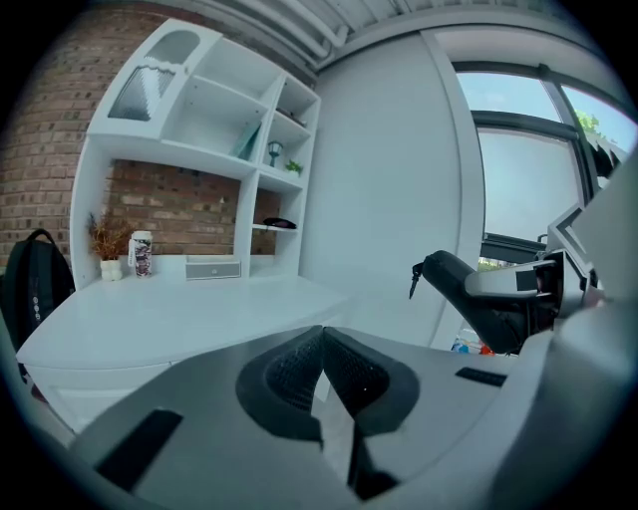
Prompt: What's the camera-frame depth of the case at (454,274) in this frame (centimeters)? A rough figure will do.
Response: 14 cm

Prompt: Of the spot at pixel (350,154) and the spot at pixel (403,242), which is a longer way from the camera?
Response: the spot at pixel (350,154)

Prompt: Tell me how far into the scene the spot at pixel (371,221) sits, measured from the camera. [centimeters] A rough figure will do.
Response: 75 cm

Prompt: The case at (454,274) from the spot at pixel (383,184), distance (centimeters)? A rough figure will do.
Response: 69 cm

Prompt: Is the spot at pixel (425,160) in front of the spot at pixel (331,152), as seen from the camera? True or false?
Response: true

